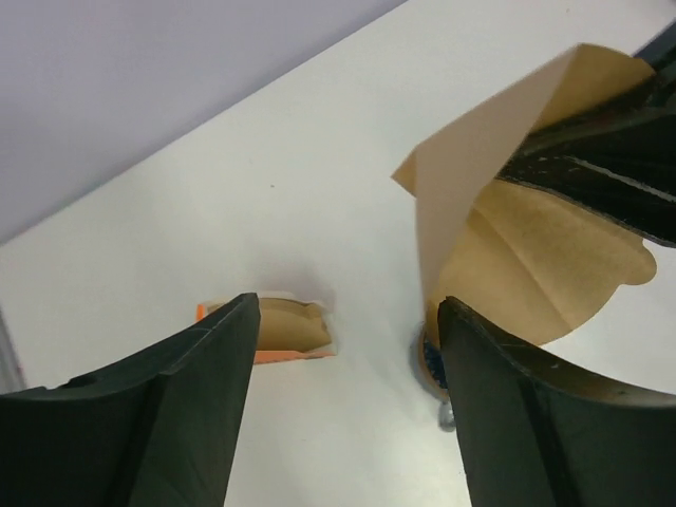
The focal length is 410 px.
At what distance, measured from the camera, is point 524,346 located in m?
0.10

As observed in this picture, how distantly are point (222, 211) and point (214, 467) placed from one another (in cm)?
53.4

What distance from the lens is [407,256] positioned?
1.826 ft

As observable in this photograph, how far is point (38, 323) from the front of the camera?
0.58 m

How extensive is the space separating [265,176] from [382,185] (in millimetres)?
174

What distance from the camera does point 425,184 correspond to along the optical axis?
161 millimetres

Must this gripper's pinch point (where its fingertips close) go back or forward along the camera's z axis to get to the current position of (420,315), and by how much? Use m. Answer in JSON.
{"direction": "forward", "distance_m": 0.383}

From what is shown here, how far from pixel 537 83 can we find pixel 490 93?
54.5 centimetres

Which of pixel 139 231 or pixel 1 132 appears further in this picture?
pixel 139 231

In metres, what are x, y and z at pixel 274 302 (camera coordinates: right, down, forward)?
(-0.079, 0.055, 0.469)

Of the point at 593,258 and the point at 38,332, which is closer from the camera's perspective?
the point at 593,258

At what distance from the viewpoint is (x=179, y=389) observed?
8.2 cm

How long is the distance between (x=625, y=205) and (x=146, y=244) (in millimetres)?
596

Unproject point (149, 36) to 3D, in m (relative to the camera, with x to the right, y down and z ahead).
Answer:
(-0.239, -0.269, 0.504)

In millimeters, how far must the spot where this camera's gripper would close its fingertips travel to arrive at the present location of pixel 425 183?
58

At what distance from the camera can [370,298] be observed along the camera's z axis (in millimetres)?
546

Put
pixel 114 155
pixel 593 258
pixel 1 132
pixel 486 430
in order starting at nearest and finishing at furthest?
pixel 486 430 < pixel 593 258 < pixel 1 132 < pixel 114 155

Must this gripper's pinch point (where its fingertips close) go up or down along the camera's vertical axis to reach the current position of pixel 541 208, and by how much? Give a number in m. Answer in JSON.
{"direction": "up", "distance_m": 0.039}

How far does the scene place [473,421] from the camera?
10.6cm

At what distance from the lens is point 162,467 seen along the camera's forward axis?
0.247 feet

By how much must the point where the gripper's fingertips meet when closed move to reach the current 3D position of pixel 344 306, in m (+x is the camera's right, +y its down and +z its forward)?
(0.001, 0.050, 0.396)

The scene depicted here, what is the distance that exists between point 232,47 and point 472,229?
21.33 inches

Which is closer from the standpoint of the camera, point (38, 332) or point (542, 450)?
point (542, 450)

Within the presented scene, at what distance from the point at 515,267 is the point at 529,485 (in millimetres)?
106

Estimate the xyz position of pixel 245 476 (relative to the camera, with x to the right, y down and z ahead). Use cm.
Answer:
(-11.9, 27.1, 49.8)

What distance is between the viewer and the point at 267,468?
49.8 cm

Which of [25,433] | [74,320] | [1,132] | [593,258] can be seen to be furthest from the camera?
[74,320]
